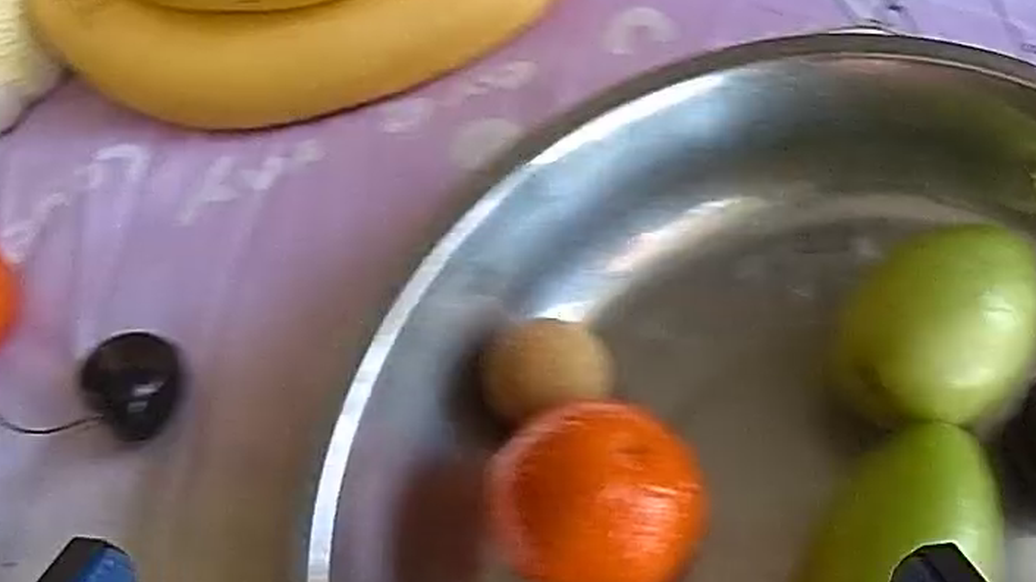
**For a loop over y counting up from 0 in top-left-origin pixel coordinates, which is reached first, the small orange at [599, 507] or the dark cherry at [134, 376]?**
The dark cherry

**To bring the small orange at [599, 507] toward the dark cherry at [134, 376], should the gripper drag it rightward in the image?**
No

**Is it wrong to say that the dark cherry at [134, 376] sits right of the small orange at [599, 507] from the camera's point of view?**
Yes

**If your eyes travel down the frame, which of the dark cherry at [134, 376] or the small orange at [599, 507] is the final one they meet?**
The small orange

